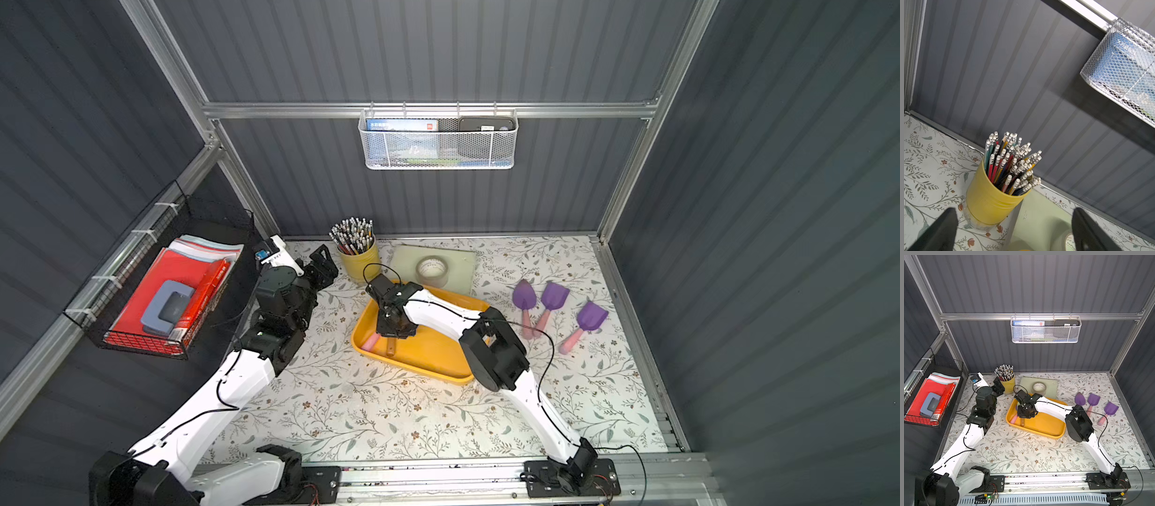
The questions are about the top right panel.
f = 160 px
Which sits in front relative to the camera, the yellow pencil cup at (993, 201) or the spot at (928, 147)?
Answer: the yellow pencil cup at (993, 201)
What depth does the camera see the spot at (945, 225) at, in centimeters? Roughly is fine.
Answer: 8 centimeters
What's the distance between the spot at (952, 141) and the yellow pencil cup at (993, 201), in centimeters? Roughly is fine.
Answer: 28 centimeters
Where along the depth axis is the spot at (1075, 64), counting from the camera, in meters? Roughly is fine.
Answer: 0.42 meters
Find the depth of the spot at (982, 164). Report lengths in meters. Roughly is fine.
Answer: 0.30 meters
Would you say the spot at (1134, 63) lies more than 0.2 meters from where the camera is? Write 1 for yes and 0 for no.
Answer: 1
